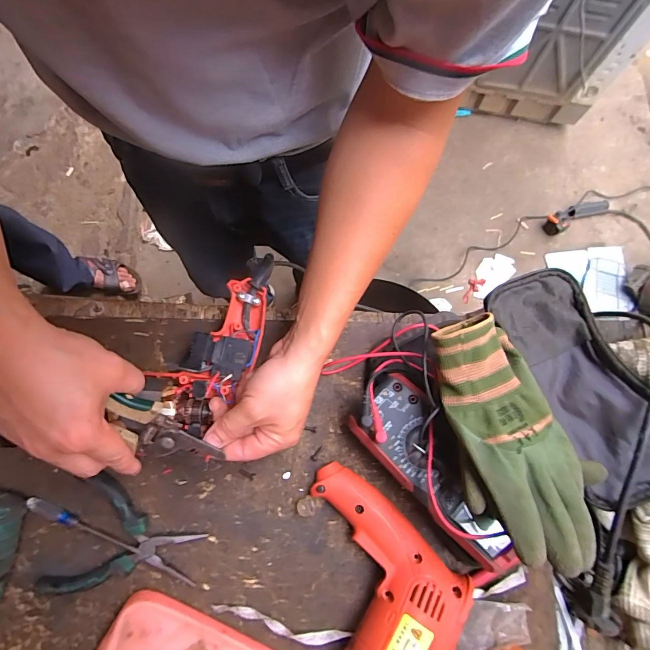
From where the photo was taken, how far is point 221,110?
32.8 centimetres

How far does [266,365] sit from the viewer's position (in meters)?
0.343

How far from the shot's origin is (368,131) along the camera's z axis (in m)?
0.311

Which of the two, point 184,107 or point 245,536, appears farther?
point 245,536

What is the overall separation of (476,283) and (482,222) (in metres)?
0.234

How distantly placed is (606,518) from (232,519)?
35.6 cm

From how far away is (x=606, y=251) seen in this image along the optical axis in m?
1.341

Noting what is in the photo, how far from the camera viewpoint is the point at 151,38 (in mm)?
282

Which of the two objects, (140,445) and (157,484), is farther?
(157,484)

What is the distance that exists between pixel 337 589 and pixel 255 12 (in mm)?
489

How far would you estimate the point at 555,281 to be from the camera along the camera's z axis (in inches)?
17.08

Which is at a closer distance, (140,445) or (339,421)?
(140,445)

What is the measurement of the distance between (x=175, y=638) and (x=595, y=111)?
1.989 metres

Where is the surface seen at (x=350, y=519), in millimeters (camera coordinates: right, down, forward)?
(25, 190, 380)

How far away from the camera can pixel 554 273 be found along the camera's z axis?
0.438 m

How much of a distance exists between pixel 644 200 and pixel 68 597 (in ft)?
5.929

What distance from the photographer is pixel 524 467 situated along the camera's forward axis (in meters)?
0.302

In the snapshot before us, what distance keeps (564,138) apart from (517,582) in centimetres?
163.4

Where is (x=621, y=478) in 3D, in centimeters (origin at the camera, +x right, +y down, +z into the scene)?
(27.3, 14.1, 35.8)

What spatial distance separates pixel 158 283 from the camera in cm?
131.8

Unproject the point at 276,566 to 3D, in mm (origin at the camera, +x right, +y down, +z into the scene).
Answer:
(-48, 238, 383)

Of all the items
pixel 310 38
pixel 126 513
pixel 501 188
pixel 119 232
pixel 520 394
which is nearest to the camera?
pixel 310 38

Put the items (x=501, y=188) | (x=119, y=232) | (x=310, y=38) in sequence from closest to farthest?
(x=310, y=38)
(x=119, y=232)
(x=501, y=188)
